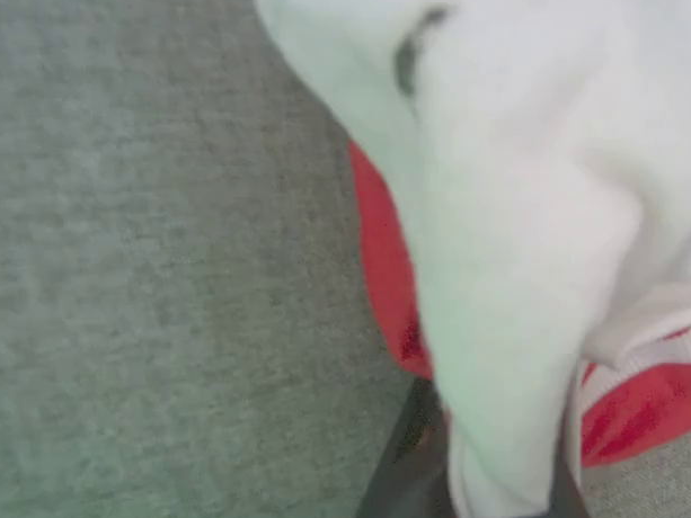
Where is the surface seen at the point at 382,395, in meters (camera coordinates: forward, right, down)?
(0.095, 0.006, 0.023)

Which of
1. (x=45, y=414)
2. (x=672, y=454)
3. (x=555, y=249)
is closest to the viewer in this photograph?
(x=555, y=249)

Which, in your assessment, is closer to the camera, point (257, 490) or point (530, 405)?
point (530, 405)

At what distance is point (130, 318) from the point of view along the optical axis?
0.286 feet

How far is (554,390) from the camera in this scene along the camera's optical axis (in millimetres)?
59

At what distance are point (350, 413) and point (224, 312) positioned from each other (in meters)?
0.025

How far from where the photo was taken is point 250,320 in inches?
3.60

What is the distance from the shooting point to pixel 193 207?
9.2cm

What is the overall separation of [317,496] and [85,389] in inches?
1.43

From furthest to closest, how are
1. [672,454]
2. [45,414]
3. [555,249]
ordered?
1. [672,454]
2. [45,414]
3. [555,249]

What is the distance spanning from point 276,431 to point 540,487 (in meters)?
0.044

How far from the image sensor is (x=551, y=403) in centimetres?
5.9

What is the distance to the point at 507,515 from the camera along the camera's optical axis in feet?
0.211

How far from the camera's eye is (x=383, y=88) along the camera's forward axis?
2.48 inches

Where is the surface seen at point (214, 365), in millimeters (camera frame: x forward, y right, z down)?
(89, -19, 16)

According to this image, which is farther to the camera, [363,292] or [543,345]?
[363,292]

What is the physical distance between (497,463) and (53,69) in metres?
0.081

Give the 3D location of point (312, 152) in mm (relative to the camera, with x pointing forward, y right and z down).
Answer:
(98, -5, -18)

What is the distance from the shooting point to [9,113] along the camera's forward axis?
0.088 meters

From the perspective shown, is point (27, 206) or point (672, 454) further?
point (672, 454)

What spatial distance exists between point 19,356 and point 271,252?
1.37 inches

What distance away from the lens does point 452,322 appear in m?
0.062
